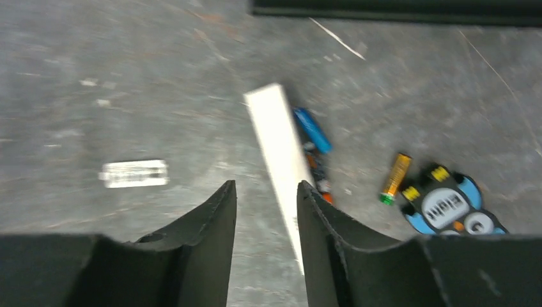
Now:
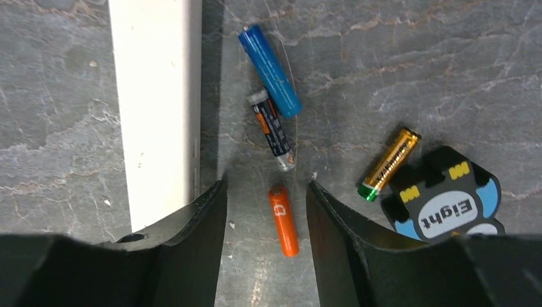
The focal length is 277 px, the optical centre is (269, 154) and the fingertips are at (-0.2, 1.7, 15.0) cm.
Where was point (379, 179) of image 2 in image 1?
[389, 187]
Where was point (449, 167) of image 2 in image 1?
[430, 171]
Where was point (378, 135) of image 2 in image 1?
[385, 161]
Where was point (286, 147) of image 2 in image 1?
[323, 175]
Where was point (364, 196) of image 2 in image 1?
[384, 201]
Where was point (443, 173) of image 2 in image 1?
[429, 177]
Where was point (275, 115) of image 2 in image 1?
[316, 155]
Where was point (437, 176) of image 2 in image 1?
[427, 180]
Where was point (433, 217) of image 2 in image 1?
[434, 210]
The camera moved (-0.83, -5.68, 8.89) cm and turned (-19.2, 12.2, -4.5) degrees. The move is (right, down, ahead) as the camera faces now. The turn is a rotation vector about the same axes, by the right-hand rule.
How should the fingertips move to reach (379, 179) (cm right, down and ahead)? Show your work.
In image 1: (389, 187)
Lens distortion: small
Corrected for the turn = (389, 187) rotated by (19.2, -12.2, 4.5) degrees = (325, 100)
Shift in y = 100 - 179 = -79 px
Pixels from centre = 100 - 154 = -54 px
Depth = (focal length * move down - pixels from centre * move ahead) / shift = (277 * (-5.68) - (-54) * 8.89) / (-79) = (-1573.36 - (-480.06)) / (-79) = -1093.3 / (-79) = 13.8 cm
Right of the camera = (x - centre x) * depth / focal length = (379 - 269) * 13.8 / 277 = 5.5 cm
Down from the camera = (y - centre y) * depth / focal length = (179 - 154) * 13.8 / 277 = 1.2 cm
From the fingertips = (right, down, depth) - fingertips = (5.5, 1.2, 13.8) - (-0.2, 1.7, 15.0) = (5.7, -0.5, -1.2) cm
Between the fingers? no
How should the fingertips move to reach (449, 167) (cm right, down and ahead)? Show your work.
In image 1: (430, 171)
Lens distortion: small
Corrected for the turn = (430, 171) rotated by (19.2, -12.2, 4.5) degrees = (364, 89)
Shift in x = 364 - 449 = -85 px
Pixels from centre = 364 - 269 = 95 px
Depth = (focal length * move right - pixels from centre * move ahead) / shift = (277 * (-0.83) - 95 * 8.89) / (-85) = (-229.91 - 844.55) / (-85) = -1074.46 / (-85) = 12.6 cm
Right of the camera = (x - centre x) * depth / focal length = (449 - 269) * 12.6 / 277 = 8.2 cm
Down from the camera = (y - centre y) * depth / focal length = (167 - 154) * 12.6 / 277 = 0.6 cm
From the fingertips = (right, down, depth) - fingertips = (8.2, 0.6, 12.6) - (-0.2, 1.7, 15.0) = (8.4, -1.1, -2.4) cm
Between the fingers? no
